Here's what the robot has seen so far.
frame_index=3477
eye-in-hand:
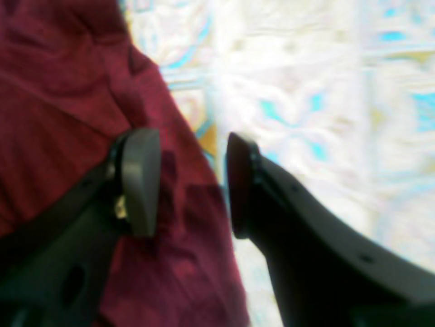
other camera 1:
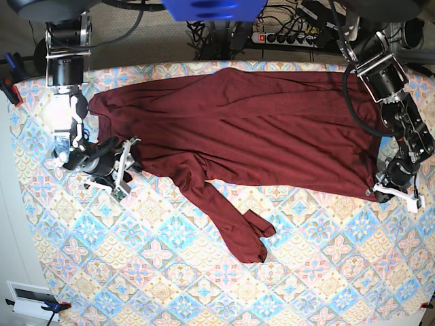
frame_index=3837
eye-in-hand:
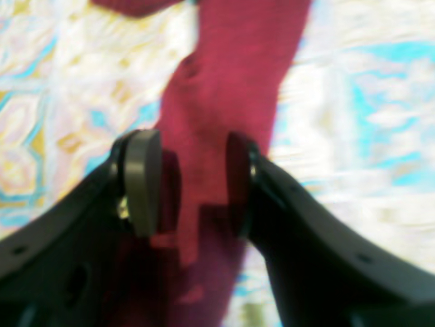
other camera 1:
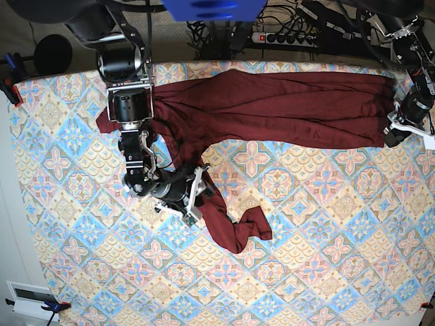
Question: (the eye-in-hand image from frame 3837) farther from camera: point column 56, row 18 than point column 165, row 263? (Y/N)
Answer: Y

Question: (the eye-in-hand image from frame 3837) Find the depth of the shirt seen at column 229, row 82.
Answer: Roughly 15.1 cm.

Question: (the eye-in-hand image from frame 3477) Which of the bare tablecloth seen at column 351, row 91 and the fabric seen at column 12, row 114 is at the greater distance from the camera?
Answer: Farther: the bare tablecloth

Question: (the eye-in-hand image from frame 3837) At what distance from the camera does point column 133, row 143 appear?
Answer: It's about 9.1 cm away.

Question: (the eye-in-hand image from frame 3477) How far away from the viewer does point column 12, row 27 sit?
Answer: Depth: 14.2 cm.

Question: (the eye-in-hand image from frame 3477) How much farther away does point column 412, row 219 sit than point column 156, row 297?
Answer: It's 3.1 cm deeper.

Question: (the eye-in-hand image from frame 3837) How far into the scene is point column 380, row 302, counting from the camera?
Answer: 4.7 cm, roughly.

